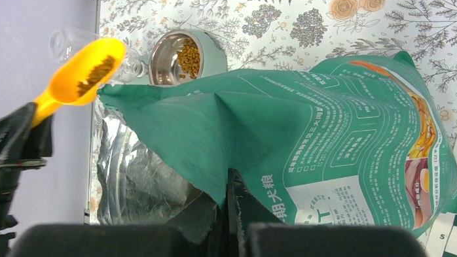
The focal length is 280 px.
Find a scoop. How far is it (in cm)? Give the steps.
Pixel: (88, 70)
Edges: (60, 67), (93, 100)
Size in pixels = sqrt((93 - 60)**2 + (100 - 67)**2) = 47 px
True size ~ 6.3 cm
Distance from the camera = focal length * true size / size in pixels = 280 * 6.3 / 47 = 37.5 cm
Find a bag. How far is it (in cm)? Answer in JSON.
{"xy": [329, 133], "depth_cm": 16.1}
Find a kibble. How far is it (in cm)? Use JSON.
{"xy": [188, 55], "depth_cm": 55.8}
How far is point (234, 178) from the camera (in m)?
0.127
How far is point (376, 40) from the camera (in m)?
0.412
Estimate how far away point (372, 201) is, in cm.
18.2
